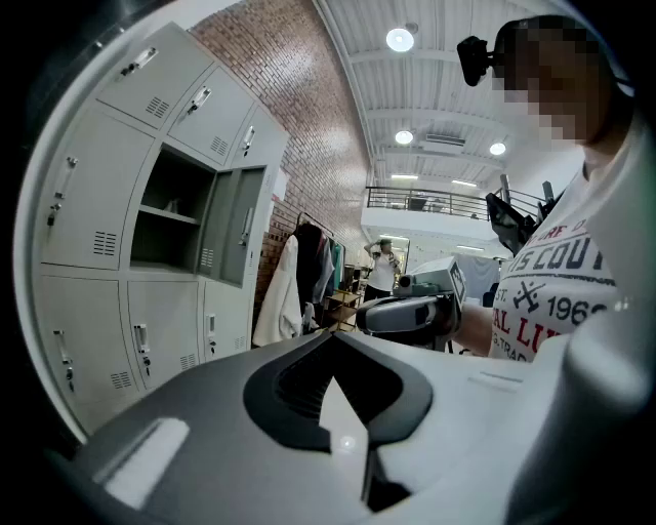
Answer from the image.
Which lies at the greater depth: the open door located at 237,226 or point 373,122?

Point 373,122

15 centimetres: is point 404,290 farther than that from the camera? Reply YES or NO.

YES

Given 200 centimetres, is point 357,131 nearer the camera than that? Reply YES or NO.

NO

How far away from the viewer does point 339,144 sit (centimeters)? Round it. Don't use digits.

Two hundred sixty-five centimetres

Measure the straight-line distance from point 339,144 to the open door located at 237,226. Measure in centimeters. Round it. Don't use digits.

Three hundred fourteen centimetres

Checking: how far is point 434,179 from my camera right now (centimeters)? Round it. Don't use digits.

Four hundred eighty-two centimetres

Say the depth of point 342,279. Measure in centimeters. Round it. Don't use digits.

Two hundred thirty-one centimetres

